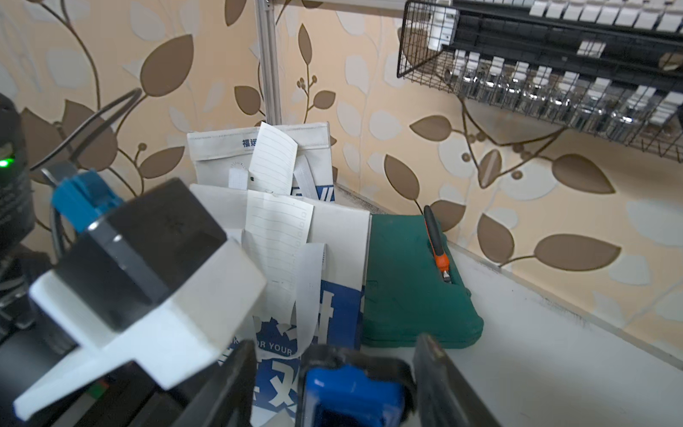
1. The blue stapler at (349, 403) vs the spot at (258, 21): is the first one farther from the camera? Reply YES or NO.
NO
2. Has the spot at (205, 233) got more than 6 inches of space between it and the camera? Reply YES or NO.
NO
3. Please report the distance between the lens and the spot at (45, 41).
17.0 inches
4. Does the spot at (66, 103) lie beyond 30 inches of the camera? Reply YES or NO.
NO
